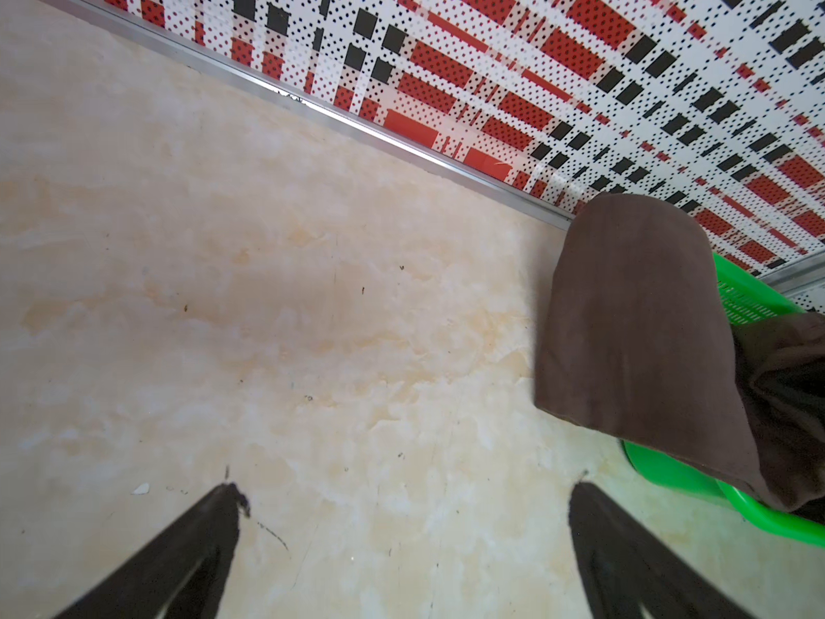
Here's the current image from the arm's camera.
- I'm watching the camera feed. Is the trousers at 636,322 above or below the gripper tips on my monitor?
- In the picture, the trousers at 636,322 is above the gripper tips.
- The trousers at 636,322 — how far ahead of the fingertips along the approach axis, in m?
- 0.212 m from the fingertips.
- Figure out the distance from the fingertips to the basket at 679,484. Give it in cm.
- 35.6 cm in a straight line.
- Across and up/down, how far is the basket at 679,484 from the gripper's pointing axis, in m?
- You'd move 0.256 m right and 0.194 m down.
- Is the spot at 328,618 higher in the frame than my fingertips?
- No.
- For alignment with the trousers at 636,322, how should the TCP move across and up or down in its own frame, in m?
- Shift 0.212 m right and 0.066 m down.
